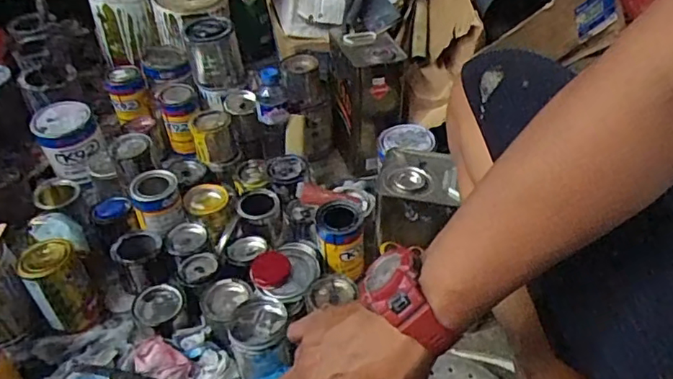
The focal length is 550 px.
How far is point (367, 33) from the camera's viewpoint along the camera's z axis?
3.348ft

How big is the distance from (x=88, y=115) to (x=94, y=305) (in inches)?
15.14

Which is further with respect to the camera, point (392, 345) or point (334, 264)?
point (334, 264)

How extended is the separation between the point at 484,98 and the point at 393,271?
202mm

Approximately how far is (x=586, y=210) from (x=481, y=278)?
83 mm

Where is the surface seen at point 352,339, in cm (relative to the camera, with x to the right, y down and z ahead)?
(1.3, 11.2, 41.0)

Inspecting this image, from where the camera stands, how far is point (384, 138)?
0.971m

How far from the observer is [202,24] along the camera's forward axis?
106.9cm

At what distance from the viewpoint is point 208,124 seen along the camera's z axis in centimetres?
100.7

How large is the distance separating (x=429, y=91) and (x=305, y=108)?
238mm

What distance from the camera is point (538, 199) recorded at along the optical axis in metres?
0.331

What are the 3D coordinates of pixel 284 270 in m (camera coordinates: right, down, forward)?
(-0.077, 0.121, 0.823)

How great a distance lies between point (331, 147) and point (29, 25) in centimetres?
79.7

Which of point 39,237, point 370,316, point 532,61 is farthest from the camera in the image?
point 39,237

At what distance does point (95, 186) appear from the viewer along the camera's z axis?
41.59 inches

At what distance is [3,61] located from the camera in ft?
4.044

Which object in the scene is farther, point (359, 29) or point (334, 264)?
point (359, 29)

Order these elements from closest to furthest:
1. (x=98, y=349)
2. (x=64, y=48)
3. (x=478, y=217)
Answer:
(x=478, y=217)
(x=98, y=349)
(x=64, y=48)

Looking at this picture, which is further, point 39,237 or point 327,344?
point 39,237

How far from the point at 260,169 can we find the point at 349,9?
340mm

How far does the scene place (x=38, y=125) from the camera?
39.93 inches

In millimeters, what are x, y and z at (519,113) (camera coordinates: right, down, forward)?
(168, -70, 489)

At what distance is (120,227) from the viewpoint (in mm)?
983
